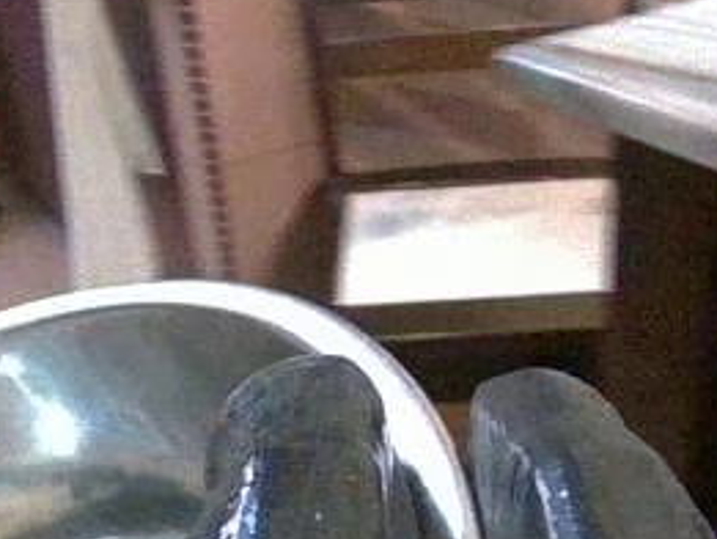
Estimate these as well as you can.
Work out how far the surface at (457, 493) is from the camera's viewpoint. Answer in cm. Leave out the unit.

9.3

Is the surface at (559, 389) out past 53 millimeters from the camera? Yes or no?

Yes.

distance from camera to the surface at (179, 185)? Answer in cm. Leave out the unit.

132.0

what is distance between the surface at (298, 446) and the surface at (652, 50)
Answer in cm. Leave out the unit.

44.6

